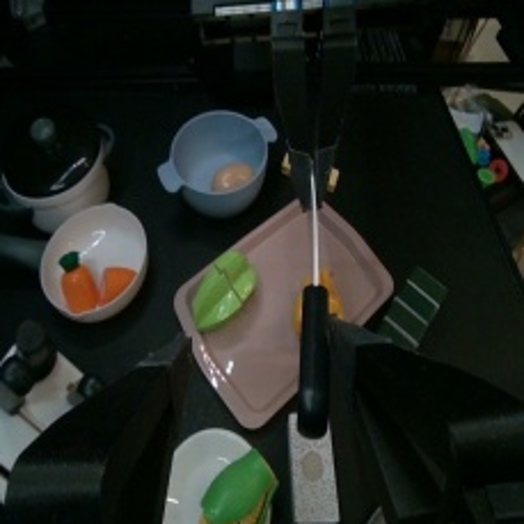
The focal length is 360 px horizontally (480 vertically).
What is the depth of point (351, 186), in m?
0.466
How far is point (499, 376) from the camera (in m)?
0.352
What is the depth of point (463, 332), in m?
0.372
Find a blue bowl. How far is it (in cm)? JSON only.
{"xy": [223, 156], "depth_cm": 47.3}
